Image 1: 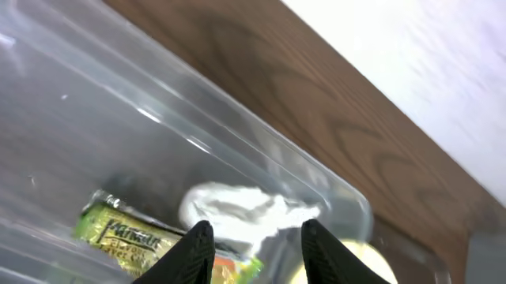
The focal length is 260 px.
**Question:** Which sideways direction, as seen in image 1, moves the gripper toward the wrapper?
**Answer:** left

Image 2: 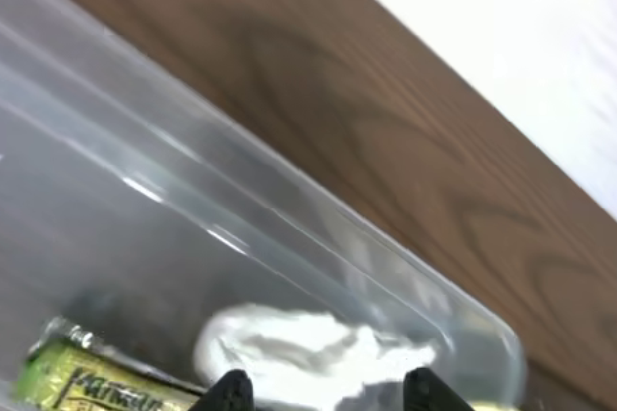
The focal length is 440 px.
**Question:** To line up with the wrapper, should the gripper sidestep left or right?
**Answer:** left

